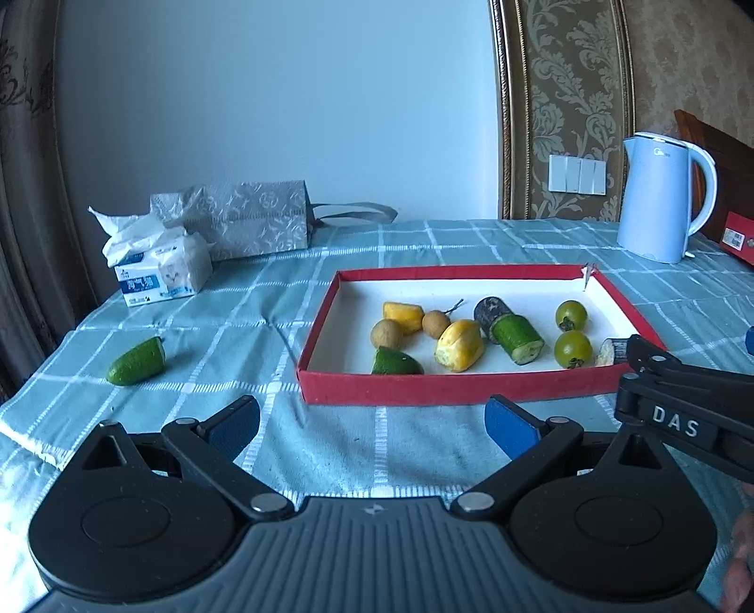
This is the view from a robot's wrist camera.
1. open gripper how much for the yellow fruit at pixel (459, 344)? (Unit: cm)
approx. 4.8 cm
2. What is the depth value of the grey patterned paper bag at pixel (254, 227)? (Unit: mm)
approx. 553 mm
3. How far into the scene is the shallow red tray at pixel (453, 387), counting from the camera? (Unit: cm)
approx. 24.1 cm
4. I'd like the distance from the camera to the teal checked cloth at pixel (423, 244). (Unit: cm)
approx. 57.1 cm
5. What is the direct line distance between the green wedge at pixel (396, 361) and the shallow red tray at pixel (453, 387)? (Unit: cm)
approx. 4.7 cm
